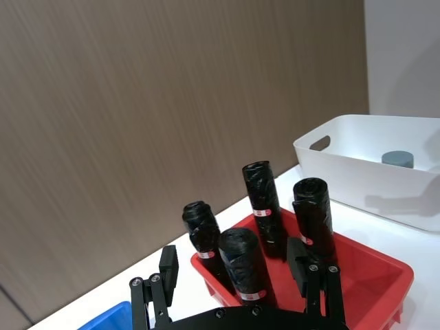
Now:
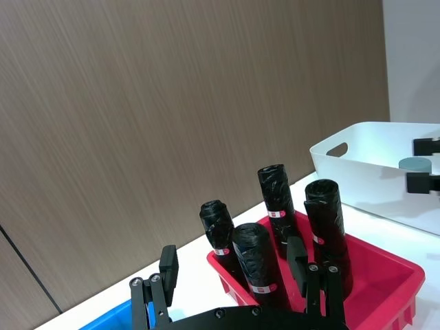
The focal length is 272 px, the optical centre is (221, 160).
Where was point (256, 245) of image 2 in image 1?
[245, 252]
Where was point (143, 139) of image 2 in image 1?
[119, 136]
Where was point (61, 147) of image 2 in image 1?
[26, 146]
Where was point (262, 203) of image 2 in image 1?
[245, 199]
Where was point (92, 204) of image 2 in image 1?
[64, 207]
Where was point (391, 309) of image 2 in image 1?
[383, 313]
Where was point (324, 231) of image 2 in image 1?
[313, 231]
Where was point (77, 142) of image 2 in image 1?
[45, 141]
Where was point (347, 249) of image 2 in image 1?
[335, 248]
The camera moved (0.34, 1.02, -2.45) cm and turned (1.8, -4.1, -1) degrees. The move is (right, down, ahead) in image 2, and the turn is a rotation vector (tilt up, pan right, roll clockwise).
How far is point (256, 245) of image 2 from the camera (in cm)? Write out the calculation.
Match in image 1: (245, 252)
Lens distortion: small
With the camera's turn undone = (245, 252) rotated by (-1.8, 4.1, 1) degrees = (263, 263)
Disparity in y = 263 - 245 = 18 px
Pixels from centre = 263 - 160 = 103 px
Depth = (focal length * move down - pixels from centre * move ahead) / disparity = (272 * 1.02 - 103 * (-2.45)) / 18 = (277.44 - (-252.35)) / 18 = 529.79 / 18 = 29.4 cm
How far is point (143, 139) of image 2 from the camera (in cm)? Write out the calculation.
Match in image 1: (119, 136)
Lens distortion: small
With the camera's turn undone = (119, 136) rotated by (-1.8, 4.1, 1) degrees = (141, 143)
Disparity in y = 143 - 139 = 4 px, too small to triangulate
Estimated depth ≈ 53.1 cm
